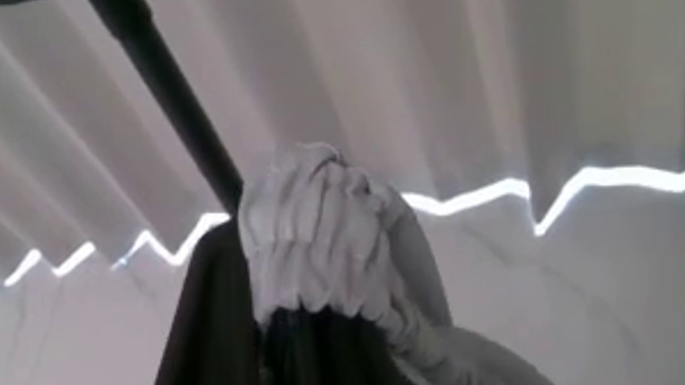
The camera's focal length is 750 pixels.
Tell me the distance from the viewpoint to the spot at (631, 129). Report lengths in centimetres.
142.6cm
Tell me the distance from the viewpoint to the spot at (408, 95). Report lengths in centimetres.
137.6cm
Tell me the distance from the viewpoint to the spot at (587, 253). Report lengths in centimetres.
145.9cm
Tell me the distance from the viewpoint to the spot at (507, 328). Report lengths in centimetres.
140.6cm
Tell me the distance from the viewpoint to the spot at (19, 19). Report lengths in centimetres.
119.9cm
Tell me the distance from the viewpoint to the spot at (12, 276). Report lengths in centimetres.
180.7cm
